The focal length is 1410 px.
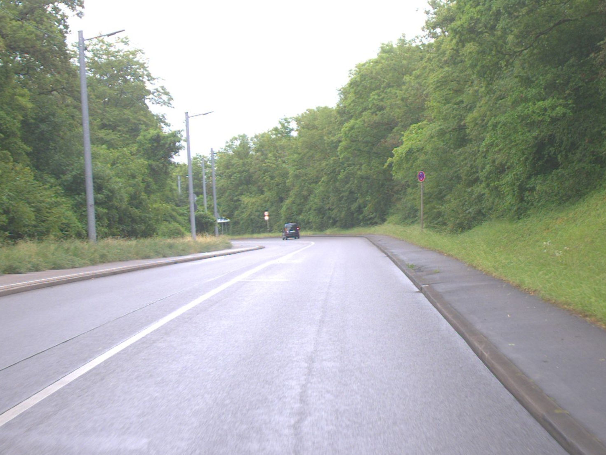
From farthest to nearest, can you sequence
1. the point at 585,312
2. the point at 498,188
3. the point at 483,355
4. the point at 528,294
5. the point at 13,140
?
the point at 13,140
the point at 498,188
the point at 528,294
the point at 585,312
the point at 483,355

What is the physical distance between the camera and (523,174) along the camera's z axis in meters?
50.6

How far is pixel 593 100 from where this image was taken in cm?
4846

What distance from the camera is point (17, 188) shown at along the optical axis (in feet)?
172

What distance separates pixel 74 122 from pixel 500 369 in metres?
60.0

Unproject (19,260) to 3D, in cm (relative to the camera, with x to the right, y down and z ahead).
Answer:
(-742, 86, 3682)

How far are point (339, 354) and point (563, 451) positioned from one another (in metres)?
5.92

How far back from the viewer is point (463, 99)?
67.1m

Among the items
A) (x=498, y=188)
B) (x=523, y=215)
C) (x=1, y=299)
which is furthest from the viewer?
(x=498, y=188)

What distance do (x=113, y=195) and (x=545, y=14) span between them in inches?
1007

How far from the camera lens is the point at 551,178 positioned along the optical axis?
161 feet

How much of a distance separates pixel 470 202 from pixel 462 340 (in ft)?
164

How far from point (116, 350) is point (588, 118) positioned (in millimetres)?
35335

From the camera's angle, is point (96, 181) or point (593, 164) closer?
point (593, 164)

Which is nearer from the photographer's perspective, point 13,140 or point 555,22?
point 555,22

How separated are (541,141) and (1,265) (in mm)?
17593

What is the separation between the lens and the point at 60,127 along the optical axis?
69.7 m

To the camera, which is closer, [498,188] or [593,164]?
[593,164]

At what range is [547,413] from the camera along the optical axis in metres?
9.90

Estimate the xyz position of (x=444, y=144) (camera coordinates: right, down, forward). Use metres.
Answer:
(7.32, -4.26, 73.28)

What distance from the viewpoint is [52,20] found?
72455 mm

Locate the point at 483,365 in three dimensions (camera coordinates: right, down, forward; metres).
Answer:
(1.70, 1.29, 13.37)

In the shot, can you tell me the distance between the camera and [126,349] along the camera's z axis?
48.9 ft
